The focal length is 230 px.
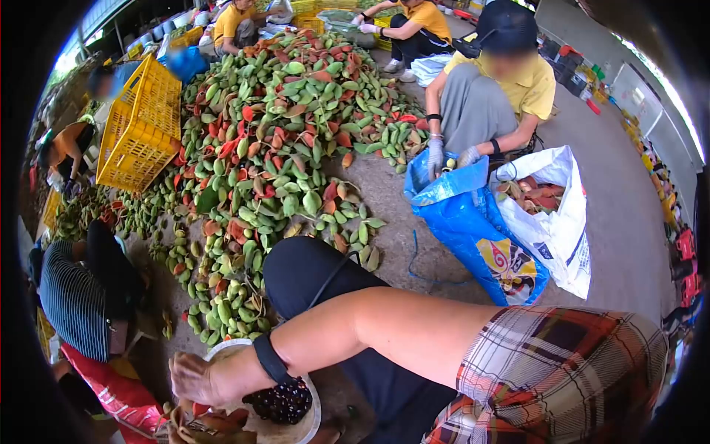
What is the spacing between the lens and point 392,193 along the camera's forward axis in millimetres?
946

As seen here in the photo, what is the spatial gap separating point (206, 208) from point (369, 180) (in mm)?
688

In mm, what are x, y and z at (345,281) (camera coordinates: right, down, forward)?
(-27, 80, 306)

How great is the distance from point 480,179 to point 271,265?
67.3 cm

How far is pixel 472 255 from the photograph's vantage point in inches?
29.42

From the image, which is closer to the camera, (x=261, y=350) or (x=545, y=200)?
(x=261, y=350)

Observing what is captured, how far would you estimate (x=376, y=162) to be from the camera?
1.021 meters

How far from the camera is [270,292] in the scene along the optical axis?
309 mm

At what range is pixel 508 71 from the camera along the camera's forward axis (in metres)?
0.529

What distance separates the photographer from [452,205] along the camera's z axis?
681 mm

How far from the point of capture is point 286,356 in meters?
0.211

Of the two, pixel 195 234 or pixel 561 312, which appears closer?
pixel 561 312

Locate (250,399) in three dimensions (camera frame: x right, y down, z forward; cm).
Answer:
(-35.4, 53.9, 47.0)

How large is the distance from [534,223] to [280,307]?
69.7 centimetres

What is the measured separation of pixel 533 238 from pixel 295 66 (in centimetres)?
110.2

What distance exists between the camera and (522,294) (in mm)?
705

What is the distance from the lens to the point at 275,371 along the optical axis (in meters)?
0.200

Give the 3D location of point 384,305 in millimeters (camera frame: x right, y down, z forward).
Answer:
(19, 84, 222)

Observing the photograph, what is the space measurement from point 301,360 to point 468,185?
659mm

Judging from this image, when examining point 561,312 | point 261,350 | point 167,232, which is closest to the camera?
point 561,312

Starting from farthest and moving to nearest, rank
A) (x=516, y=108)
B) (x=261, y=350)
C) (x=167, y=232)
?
(x=167, y=232), (x=516, y=108), (x=261, y=350)

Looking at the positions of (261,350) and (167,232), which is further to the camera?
(167,232)

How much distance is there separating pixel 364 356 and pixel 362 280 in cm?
11.7
